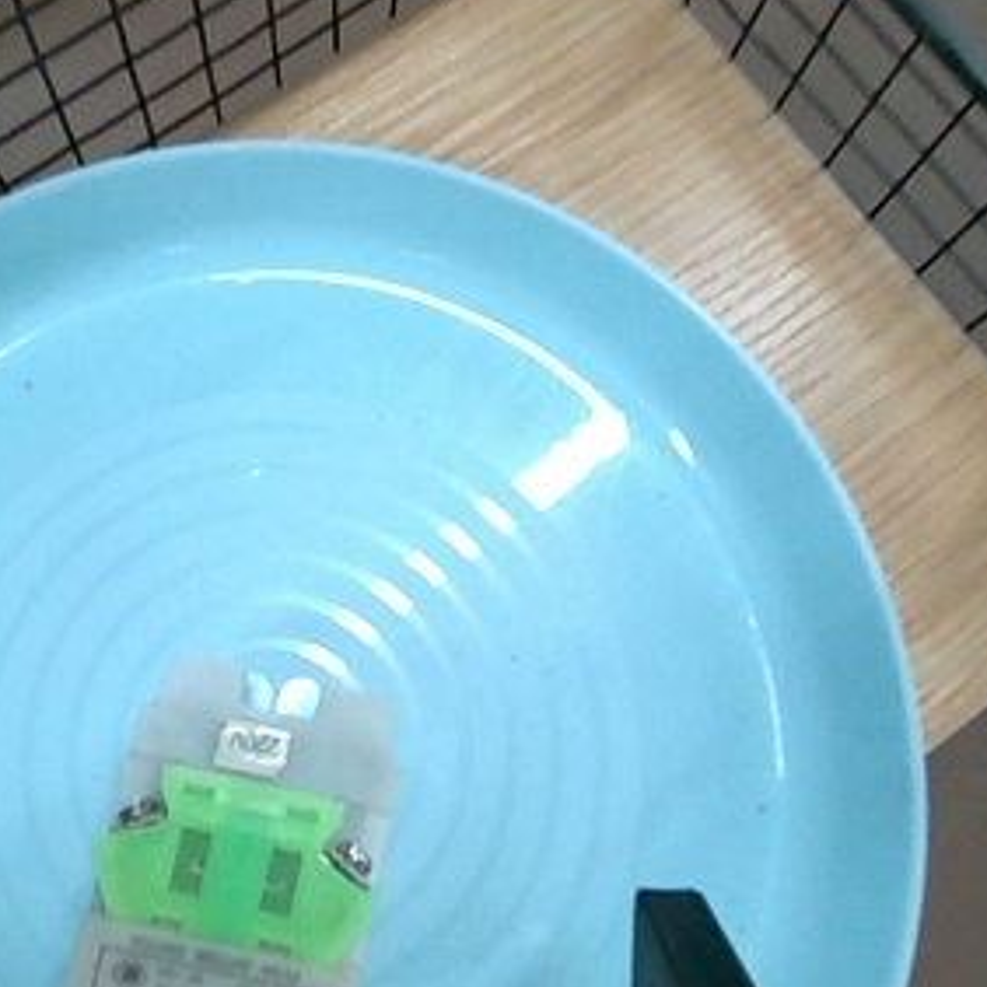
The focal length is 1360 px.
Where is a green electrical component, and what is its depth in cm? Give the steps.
Pixel: (239, 862)
Opposite edges: (106, 834), (373, 889)
Size in the image = sqrt((373 - 106)**2 + (889 - 834)**2) = 273 px
Actual size ~ 3.5 cm
Depth = focal length * actual size / size in the image = 1360 * 3.5 / 273 = 17.4 cm
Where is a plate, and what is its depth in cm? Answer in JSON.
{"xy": [281, 407], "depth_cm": 22.4}
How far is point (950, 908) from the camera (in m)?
0.360
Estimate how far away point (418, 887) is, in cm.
20.5
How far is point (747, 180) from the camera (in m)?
0.240
